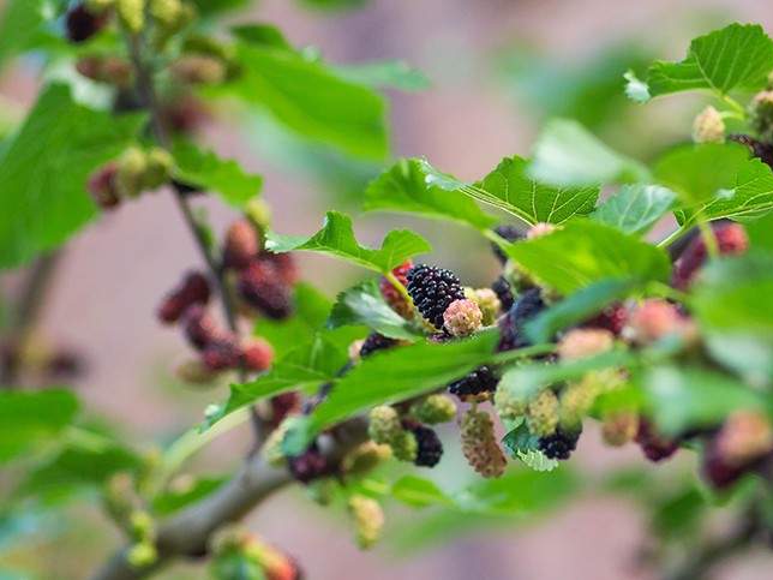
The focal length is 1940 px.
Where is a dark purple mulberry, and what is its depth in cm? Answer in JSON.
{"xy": [433, 291], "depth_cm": 56.3}
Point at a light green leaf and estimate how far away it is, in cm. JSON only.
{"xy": [402, 375], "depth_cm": 51.0}
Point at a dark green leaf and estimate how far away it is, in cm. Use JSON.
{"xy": [588, 257], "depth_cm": 48.9}
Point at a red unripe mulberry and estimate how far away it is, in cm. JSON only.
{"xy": [700, 252], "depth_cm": 48.7}
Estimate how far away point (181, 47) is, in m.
0.820
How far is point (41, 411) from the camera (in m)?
0.798
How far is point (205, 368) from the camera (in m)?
0.761
